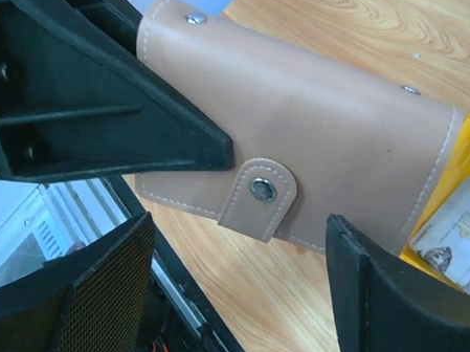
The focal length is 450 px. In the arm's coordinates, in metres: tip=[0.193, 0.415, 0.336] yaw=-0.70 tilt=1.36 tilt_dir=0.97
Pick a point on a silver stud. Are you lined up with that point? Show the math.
Silver stud: at (263, 189)
Where the gripper would land if lowered vertically: (260, 241)
Offset right in the image ≈ 0.008 m
Offset up in the image ≈ 0.013 m
Image right, in the arm's axes = (cos(yaw), sin(yaw)) = (cos(-0.70), sin(-0.70)) = (0.765, -0.644)
Image up, in the arm's axes = (-sin(yaw), cos(yaw)) = (0.644, 0.765)
Move = offset right · image right + offset up · image up = 0.008 · (0.765, -0.644) + 0.013 · (0.644, 0.765) = (0.014, 0.005) m
New position = tip + move = (0.193, 0.415) + (0.014, 0.005) = (0.207, 0.420) m
Length of the move = √(0.014² + 0.005²) = 0.015 m
Lined up (within 0.02 m)? 0.015 < 0.02, so yes
